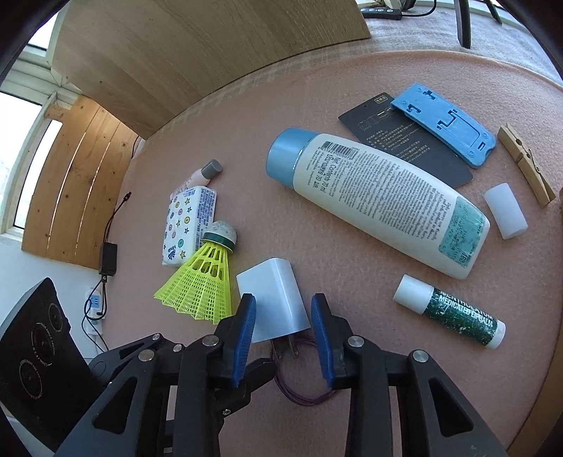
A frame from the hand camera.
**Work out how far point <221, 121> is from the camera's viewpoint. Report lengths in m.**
0.239 meters

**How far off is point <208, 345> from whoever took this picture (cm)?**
7.3 centimeters

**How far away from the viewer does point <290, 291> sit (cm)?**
12.4 centimeters

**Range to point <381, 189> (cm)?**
9.7 centimeters

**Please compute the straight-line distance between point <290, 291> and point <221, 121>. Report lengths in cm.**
23.3 centimeters

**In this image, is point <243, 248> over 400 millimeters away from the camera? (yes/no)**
No

